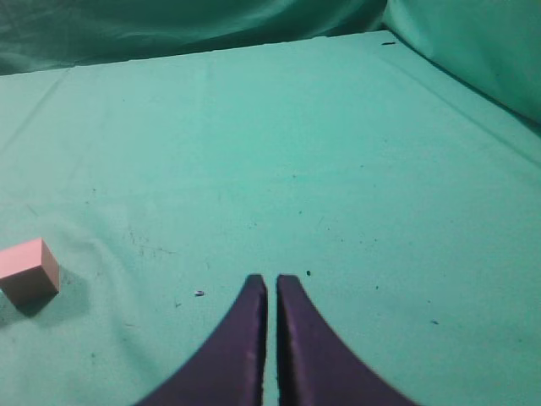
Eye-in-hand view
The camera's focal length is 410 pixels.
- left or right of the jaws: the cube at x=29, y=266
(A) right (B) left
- B
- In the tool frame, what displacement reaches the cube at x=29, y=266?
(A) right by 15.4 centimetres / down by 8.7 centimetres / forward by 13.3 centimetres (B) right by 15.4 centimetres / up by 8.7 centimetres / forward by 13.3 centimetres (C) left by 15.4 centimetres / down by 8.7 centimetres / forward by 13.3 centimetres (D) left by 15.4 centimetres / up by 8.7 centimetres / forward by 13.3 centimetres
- C
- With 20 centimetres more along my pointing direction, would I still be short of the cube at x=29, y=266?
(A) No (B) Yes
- A
